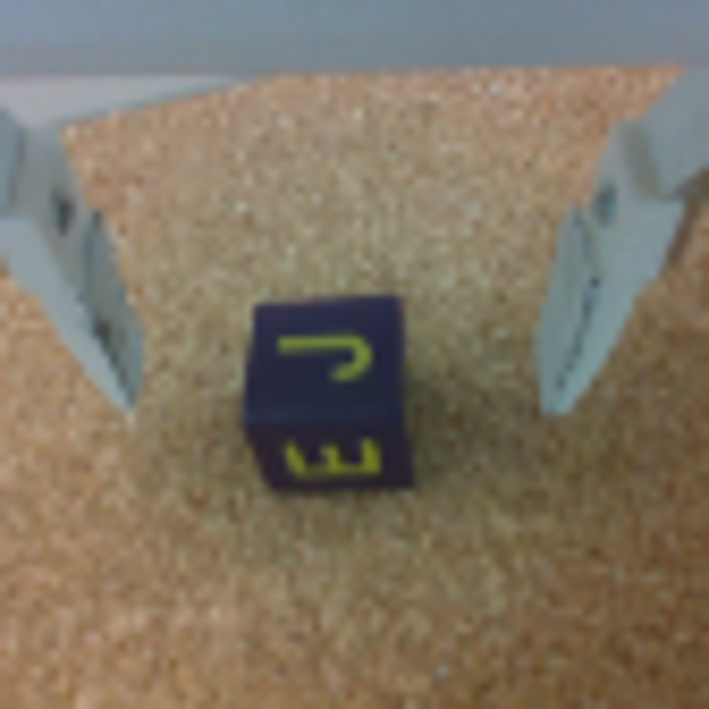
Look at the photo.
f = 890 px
farther one between pixel [139, 671] and pixel [54, 434] = Pixel [54, 434].
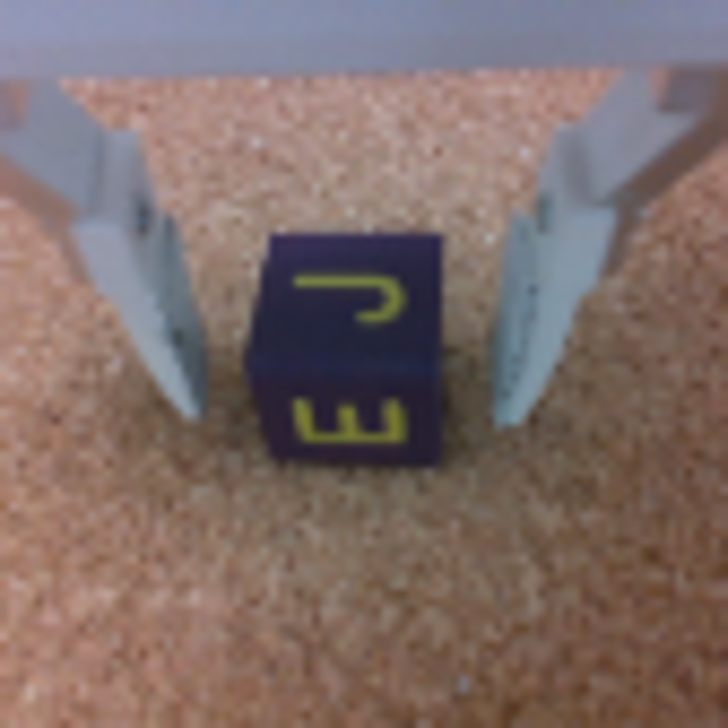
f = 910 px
farther one between pixel [619, 671] and pixel [195, 160] = Pixel [195, 160].
